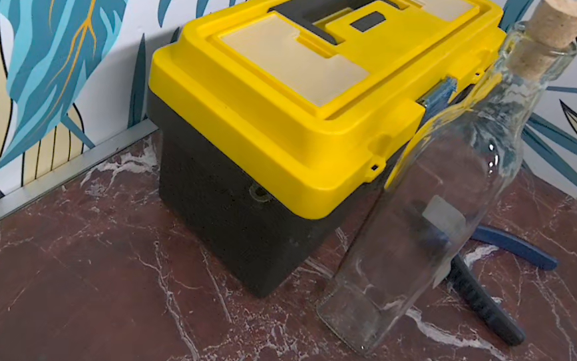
Prompt: If you measured straight from the surface at (54, 323) to the cork stopper at (559, 18) with a ruler, what would you get? Use m.
Response: 0.367

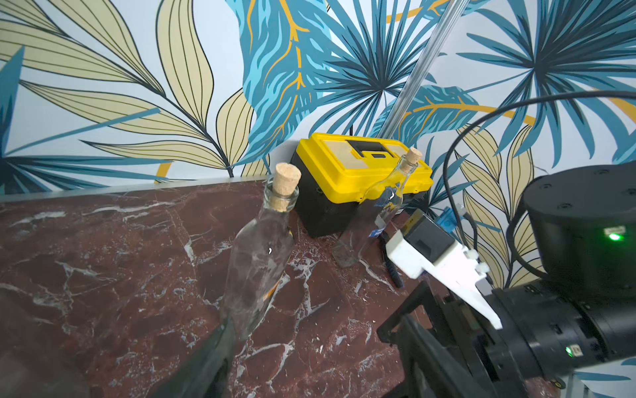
Prompt: If you measured straight from the surface at (98, 371) to the yellow toolbox at (362, 172) with a ruler, what would you get? Use m.
Response: 0.464

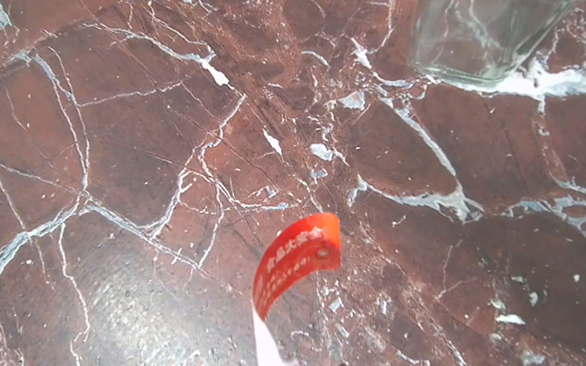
Prompt: If you measured straight from the surface at (27, 350) to the surface at (152, 355) with a ruler, what would you get? Use m.
Response: 0.076

